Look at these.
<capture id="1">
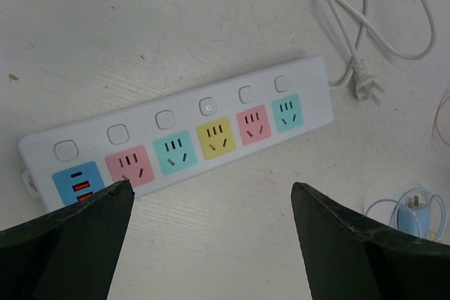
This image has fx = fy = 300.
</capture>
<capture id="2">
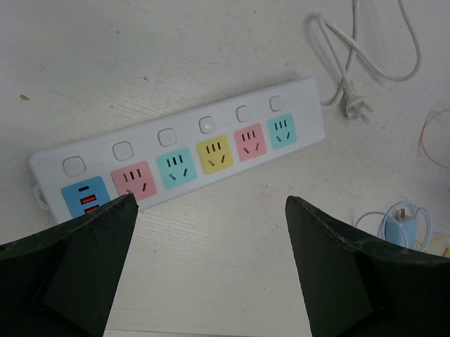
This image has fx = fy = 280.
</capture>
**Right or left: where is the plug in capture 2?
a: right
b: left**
a

